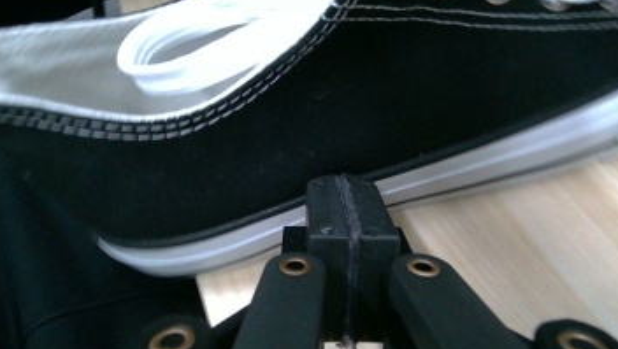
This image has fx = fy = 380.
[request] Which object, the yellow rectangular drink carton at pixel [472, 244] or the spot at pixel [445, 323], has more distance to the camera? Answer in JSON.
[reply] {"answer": null}
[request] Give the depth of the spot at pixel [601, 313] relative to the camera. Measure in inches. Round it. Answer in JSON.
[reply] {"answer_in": 4}
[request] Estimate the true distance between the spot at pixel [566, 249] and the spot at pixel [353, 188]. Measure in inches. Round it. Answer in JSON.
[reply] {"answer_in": 3}
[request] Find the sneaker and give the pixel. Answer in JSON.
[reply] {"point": [280, 141]}
